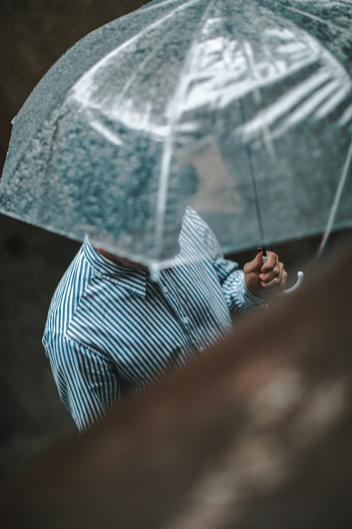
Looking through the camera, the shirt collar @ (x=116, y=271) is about 46.3 in away.
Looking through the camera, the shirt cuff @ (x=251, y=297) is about 53.7 in away.
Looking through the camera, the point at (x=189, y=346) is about 49.0 in away.
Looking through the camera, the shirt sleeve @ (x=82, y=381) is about 45.2 in away.
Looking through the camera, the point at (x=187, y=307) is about 49.5 in away.
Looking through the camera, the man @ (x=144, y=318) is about 47.0 in away.
